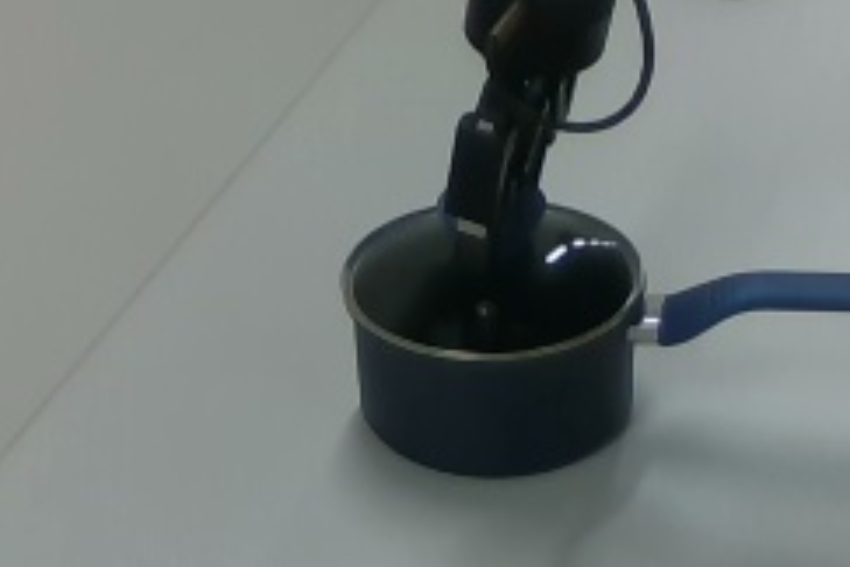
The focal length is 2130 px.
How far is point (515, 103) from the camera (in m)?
1.083
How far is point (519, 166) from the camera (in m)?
1.108
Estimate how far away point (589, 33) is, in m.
1.067
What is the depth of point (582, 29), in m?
1.063
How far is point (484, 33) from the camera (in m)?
1.074
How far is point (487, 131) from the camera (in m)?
1.066
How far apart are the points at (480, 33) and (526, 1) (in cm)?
2.9
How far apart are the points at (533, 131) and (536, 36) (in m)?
0.060
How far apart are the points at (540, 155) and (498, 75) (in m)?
0.111
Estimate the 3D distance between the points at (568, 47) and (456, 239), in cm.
12.4
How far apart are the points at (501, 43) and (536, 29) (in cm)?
2.1
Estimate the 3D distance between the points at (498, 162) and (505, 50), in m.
0.056
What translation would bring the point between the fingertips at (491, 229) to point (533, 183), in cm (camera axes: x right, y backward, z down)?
2.4, -1.5, -2.7
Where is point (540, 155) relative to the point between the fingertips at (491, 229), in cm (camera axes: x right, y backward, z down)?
2.7, -0.3, -4.1
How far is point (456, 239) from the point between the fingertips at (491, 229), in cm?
5.3
